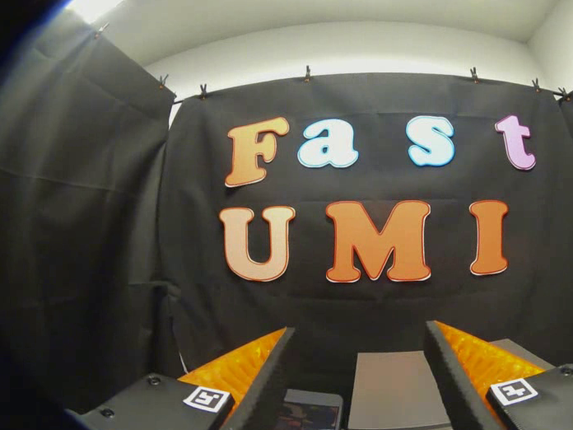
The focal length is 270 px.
Looking at this photo, would you say the spot at <216, 245> is nearer to the camera than the spot at <191, 115>?
=> yes
Looking at this photo, would you say the spot at <486, 45> is nearer to the camera than the spot at <341, 199>?
=> no
distance from camera to the spot at <235, 147>, in metres?
=> 1.202m
From where this photo was taken, how far away is the spot at <207, 261>, in metres?
=> 1.129m
depth of the spot at <247, 245>
(in metres)
=> 1.078m
